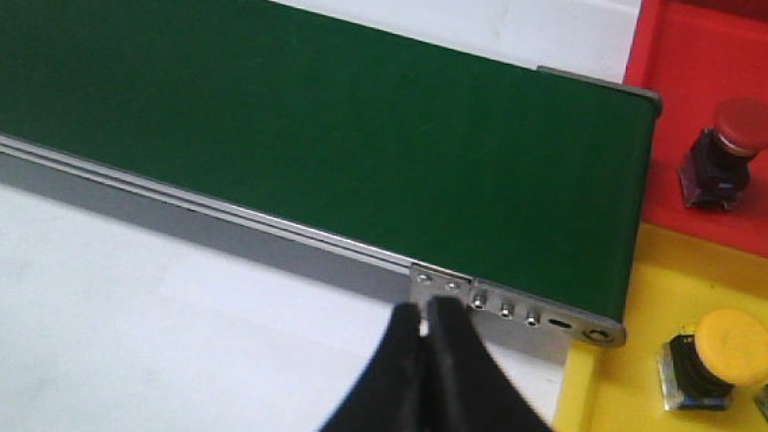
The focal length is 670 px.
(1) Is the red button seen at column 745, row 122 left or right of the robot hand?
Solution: right
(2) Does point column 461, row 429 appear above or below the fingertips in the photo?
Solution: below
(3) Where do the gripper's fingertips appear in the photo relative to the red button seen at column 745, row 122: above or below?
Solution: below
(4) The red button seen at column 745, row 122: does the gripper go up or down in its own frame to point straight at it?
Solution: down
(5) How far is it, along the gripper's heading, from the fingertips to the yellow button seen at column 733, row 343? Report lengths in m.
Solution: 0.171 m
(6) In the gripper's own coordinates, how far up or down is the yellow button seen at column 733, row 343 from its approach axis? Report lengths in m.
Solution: down by 0.116 m
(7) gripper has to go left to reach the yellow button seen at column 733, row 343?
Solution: no
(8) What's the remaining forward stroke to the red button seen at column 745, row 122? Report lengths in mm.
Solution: 272 mm
